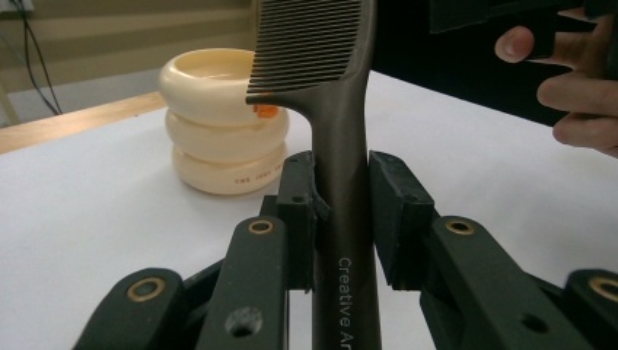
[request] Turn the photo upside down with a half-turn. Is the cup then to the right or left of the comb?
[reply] right
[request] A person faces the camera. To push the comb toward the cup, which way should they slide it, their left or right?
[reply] right
